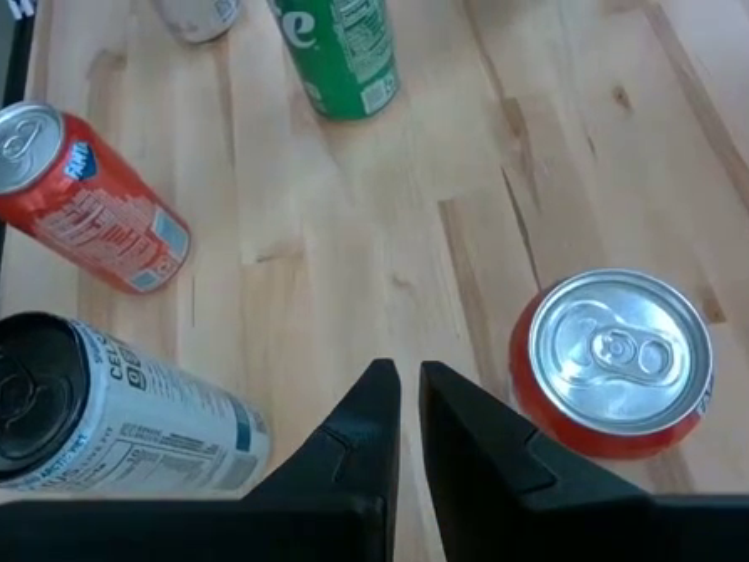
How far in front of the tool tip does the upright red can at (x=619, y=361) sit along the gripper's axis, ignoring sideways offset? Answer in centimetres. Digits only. 5.4
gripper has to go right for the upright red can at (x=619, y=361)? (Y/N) Y
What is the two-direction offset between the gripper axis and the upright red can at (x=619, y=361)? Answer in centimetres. right by 6.6, down by 2.1
